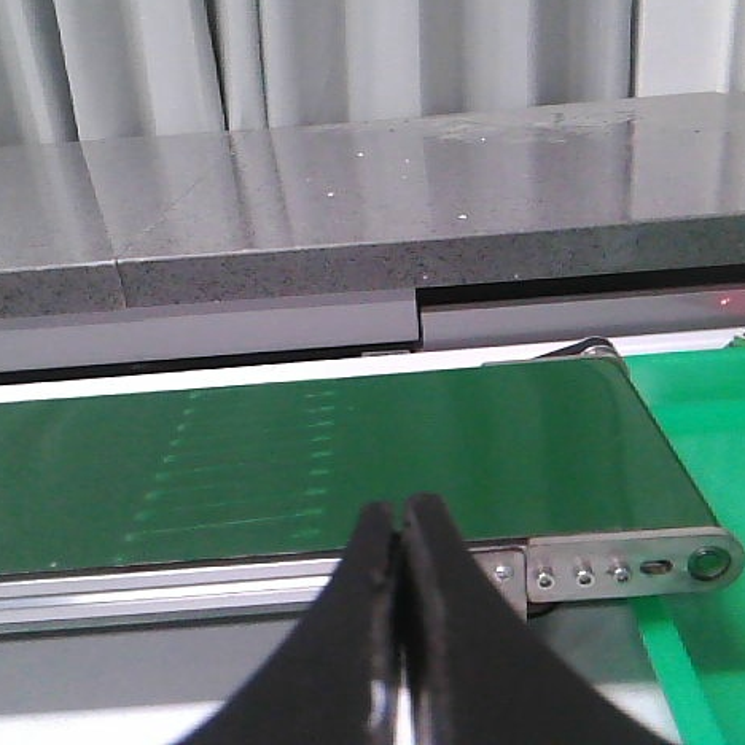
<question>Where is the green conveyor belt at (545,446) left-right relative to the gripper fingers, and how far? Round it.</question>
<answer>Right: 6 centimetres.</answer>
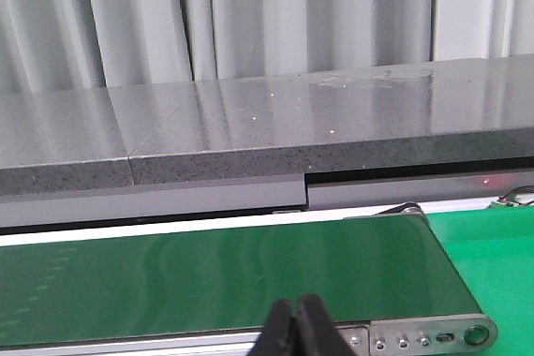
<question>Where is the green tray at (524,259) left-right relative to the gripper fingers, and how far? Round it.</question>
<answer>Right: 23 centimetres.</answer>
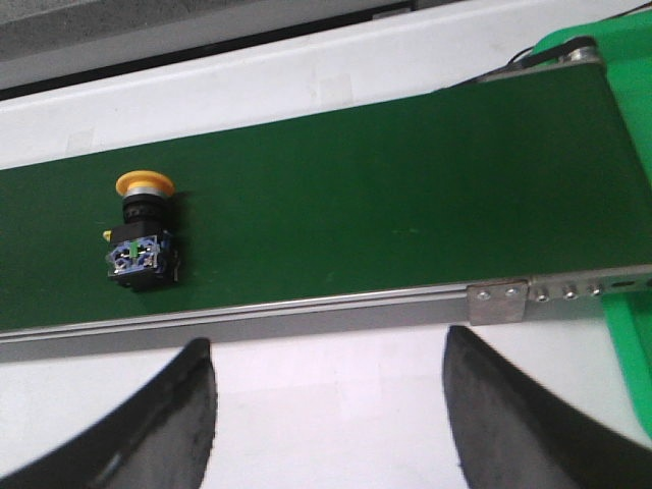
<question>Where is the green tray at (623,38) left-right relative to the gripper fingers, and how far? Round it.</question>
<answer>Right: 23 centimetres.</answer>
